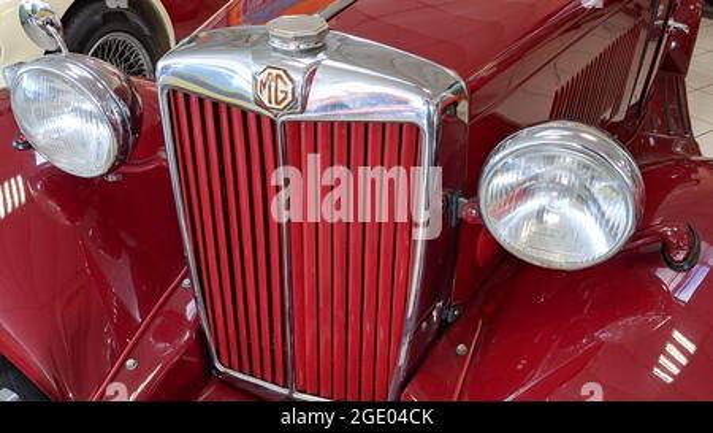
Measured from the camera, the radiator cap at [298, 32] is 5.1ft away.
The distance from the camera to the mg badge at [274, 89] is 5.1ft.
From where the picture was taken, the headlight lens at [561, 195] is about 4.9ft away.
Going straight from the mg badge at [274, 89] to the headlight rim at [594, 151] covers 1.4ft.
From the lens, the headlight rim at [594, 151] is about 4.8ft away.
